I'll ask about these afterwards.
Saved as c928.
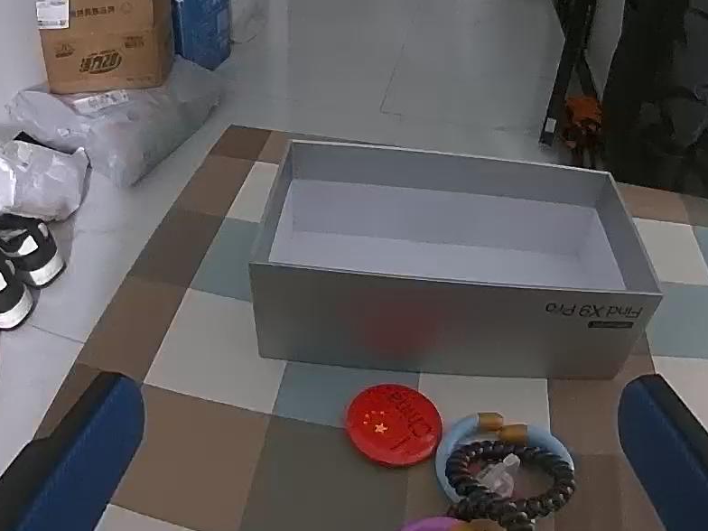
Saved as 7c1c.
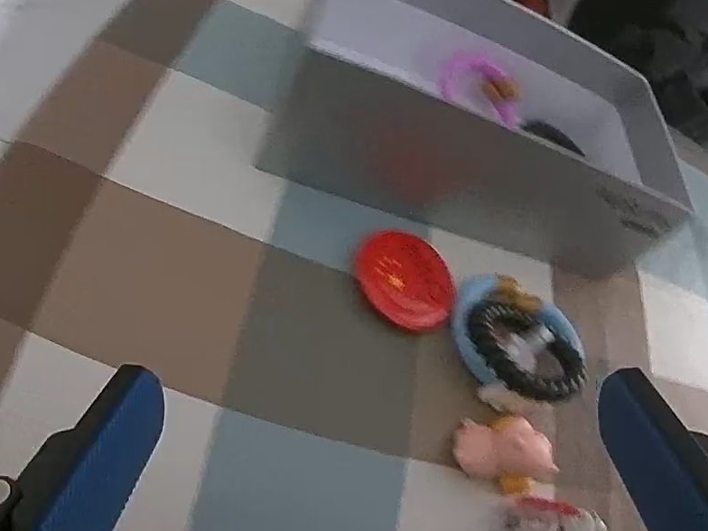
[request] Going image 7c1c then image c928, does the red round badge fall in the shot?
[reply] Yes
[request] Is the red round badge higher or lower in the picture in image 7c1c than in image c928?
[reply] Higher
